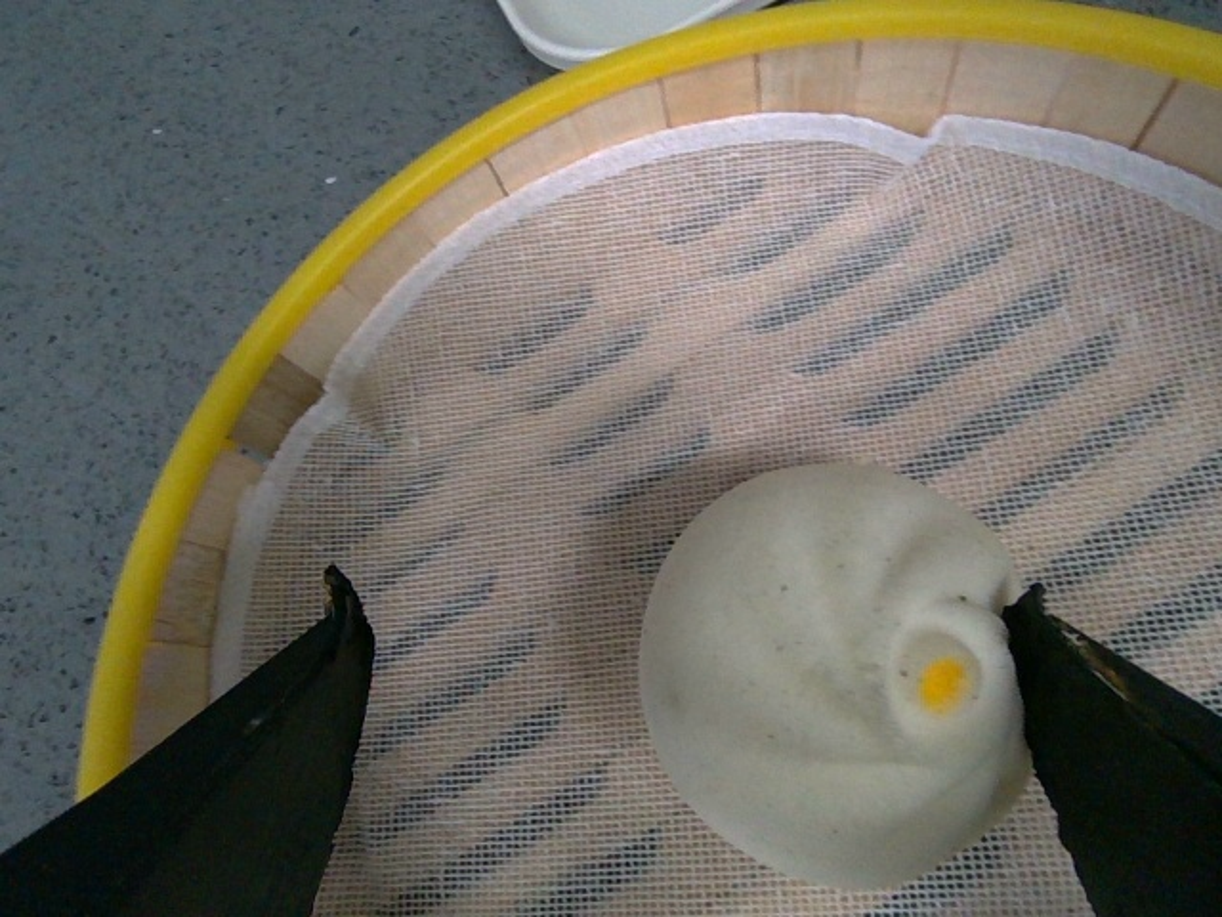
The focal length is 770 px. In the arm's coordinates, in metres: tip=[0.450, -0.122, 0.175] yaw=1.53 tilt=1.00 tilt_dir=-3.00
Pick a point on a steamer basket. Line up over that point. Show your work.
Steamer basket: pixel (1131, 81)
Going straight down, the gripper lands at: (676, 630)
Gap right in the image ≈ 0.074 m
Gap up in the image ≈ 0.081 m
Image right, in the arm's axes = (cos(yaw), sin(yaw)) = (cos(1.53), sin(1.53)) = (0.041, 0.999)
Image up, in the arm's axes = (-sin(yaw), cos(yaw)) = (-0.999, 0.041)
Move = gap right * image right + gap up * image up = 0.074 * (0.041, 0.999) + 0.081 * (-0.999, 0.041) = (-0.078, 0.077) m
Goal = tip + move = (0.450, -0.122) + (-0.078, 0.077) = (0.372, -0.045) m
Distance to move = sqrt((-0.078)^2 + 0.077^2) = 0.110 m
Lined up to begin with (within 0.02 m)? 0.110 >= 0.02, so no
